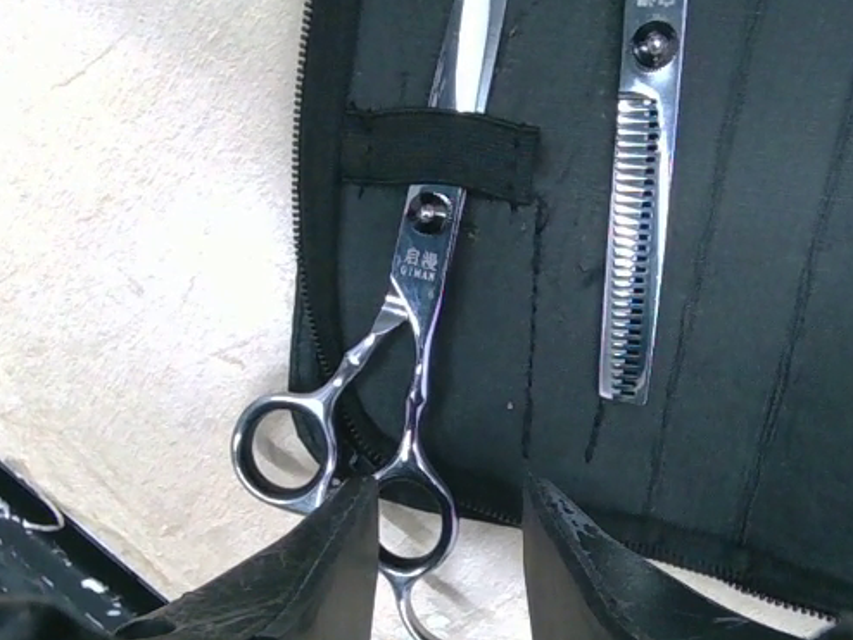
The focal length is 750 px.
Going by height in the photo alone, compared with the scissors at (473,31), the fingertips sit lower.
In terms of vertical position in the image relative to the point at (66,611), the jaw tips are further up.
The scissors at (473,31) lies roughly 0.09 m from the fingertips.
